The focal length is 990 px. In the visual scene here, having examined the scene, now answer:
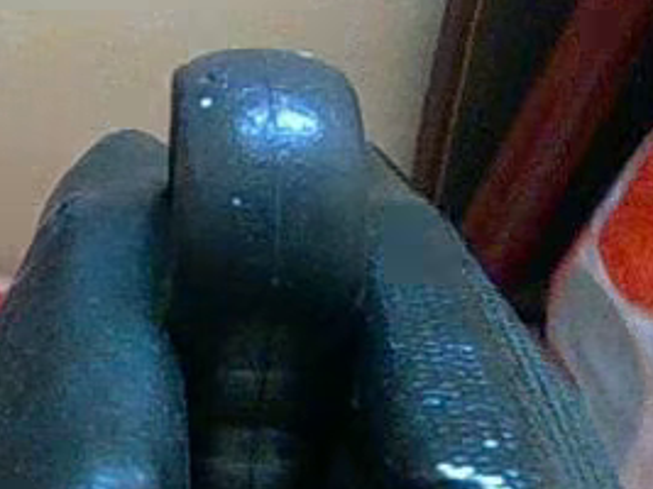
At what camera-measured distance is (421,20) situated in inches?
27.91

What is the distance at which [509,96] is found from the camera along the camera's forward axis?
679mm

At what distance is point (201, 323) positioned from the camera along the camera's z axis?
6.6 centimetres

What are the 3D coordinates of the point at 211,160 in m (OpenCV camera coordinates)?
(-0.008, -0.006, 0.067)

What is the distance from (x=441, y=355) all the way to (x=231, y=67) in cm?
2.6

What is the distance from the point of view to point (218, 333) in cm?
6.7

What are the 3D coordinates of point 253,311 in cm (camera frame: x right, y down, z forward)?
(-0.5, 0.4, 6.7)

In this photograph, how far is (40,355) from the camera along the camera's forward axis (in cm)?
6.0

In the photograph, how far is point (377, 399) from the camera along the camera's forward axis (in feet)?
0.211

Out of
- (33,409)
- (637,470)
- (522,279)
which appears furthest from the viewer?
(522,279)

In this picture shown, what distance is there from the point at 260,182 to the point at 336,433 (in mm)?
19

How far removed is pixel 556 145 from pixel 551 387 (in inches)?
22.96

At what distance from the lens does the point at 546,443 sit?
0.063 m

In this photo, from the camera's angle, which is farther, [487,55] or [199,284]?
[487,55]

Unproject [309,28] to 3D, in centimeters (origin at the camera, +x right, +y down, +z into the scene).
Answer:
(-1.1, -15.0, 68.5)

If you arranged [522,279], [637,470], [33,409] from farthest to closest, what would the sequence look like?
[522,279], [637,470], [33,409]

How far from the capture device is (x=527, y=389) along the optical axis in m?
0.065

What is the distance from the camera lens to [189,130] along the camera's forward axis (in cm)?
6.9

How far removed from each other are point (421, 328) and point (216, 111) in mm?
20

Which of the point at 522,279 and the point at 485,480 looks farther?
the point at 522,279

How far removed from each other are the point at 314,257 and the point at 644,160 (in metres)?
0.577

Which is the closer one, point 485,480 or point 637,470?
point 485,480

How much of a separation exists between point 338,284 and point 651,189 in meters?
0.567
